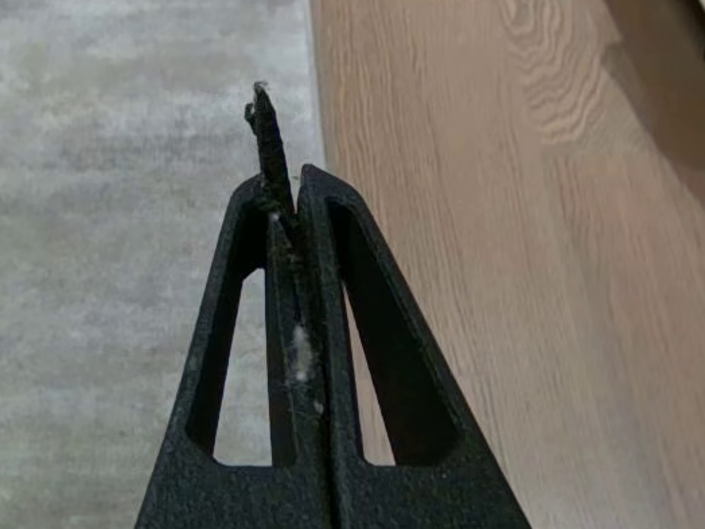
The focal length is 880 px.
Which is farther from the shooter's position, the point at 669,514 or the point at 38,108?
the point at 38,108

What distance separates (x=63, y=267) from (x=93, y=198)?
0.10m

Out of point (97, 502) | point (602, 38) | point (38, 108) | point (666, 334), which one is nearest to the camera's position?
point (97, 502)

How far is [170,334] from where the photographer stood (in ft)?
2.94

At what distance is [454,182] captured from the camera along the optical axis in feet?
3.49

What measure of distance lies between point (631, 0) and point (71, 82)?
79.8 centimetres

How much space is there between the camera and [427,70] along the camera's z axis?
118.6 centimetres

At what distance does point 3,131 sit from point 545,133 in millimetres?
677

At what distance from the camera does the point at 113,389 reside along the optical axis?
0.84 metres

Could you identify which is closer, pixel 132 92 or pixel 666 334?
pixel 666 334

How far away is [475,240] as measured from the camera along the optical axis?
1.01m

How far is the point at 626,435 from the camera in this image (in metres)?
0.87

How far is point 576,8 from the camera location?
4.235ft

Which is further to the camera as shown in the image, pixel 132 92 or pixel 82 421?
pixel 132 92

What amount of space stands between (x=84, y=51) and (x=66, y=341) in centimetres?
47.4

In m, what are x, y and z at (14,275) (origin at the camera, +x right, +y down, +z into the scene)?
(-0.372, 0.012, 0.922)

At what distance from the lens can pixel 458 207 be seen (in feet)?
3.41

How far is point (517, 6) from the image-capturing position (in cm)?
128.3

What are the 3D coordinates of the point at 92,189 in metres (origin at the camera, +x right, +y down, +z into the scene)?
(-0.310, -0.090, 1.009)

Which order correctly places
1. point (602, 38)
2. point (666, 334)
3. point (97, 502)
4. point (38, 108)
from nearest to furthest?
point (97, 502), point (666, 334), point (38, 108), point (602, 38)

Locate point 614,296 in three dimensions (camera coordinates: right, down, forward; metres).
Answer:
(0.270, 0.033, 0.975)

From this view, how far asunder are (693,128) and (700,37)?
0.636 feet

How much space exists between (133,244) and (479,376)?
0.40 metres
